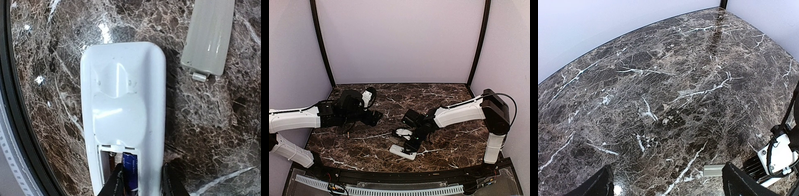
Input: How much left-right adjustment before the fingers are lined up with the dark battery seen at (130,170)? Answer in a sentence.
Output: The left/right gap between the gripper fingers and the dark battery seen at (130,170) measures 0.8 cm left.
